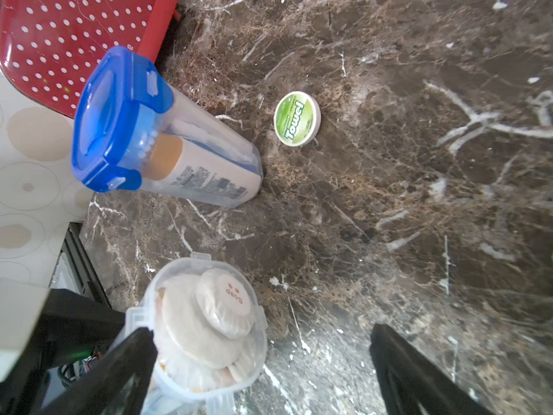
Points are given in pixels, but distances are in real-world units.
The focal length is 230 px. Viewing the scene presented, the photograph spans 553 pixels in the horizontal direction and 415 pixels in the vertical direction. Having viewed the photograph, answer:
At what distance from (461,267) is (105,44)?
508 mm

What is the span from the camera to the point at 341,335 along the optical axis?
0.607 ft

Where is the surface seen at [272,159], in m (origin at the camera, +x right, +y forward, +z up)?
(-0.005, 0.247, 0.047)

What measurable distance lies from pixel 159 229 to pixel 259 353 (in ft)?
0.85

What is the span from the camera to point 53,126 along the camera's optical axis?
1.532 feet

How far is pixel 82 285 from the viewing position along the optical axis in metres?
0.46

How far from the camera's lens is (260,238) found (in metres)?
0.24

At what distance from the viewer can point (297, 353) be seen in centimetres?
20.1

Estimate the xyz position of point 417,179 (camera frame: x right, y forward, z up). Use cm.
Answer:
(10.1, 17.5, 1.9)

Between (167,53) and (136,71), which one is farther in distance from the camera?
(167,53)

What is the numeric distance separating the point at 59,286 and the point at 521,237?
0.76 m

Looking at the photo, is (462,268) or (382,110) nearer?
(462,268)

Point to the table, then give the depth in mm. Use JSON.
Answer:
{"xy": [433, 180], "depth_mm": 170}

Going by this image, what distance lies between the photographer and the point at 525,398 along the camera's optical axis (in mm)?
133

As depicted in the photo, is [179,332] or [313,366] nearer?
[179,332]

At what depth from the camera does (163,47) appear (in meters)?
0.42

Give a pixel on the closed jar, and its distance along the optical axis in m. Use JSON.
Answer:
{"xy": [155, 150], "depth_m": 0.146}

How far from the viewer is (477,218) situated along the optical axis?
15.5 cm

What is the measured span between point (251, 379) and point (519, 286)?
0.533ft
